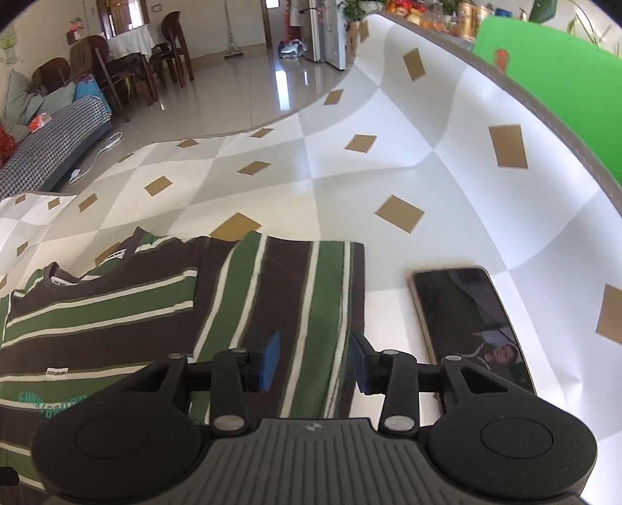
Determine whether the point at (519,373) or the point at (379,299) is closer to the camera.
the point at (519,373)
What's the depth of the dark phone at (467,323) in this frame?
0.20 meters
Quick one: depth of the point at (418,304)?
0.22 meters
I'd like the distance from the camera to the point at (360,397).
0.18 meters
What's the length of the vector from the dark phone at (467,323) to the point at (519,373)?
0.06 meters
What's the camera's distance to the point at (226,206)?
0.33 meters
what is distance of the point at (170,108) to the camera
1.71 meters
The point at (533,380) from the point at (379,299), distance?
0.15 meters
